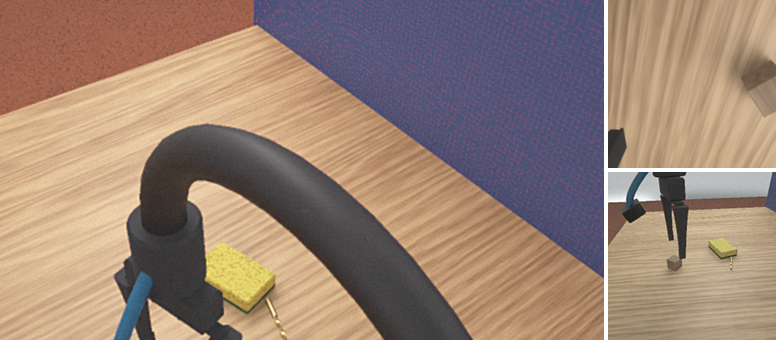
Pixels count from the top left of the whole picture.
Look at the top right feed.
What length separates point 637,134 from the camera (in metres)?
0.235

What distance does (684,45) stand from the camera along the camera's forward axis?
19.0 cm

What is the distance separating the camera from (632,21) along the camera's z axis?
18.3cm

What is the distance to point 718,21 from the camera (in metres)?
0.180

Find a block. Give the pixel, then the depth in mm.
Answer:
(768, 88), 168 mm

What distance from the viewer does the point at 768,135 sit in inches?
8.95

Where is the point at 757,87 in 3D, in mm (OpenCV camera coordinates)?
(55, 3, 169)

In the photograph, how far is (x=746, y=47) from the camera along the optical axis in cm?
18.8

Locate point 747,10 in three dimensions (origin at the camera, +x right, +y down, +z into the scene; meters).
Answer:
(0.047, -0.063, 0.175)

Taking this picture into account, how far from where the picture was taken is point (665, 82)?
206 millimetres

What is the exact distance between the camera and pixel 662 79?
8.06 inches
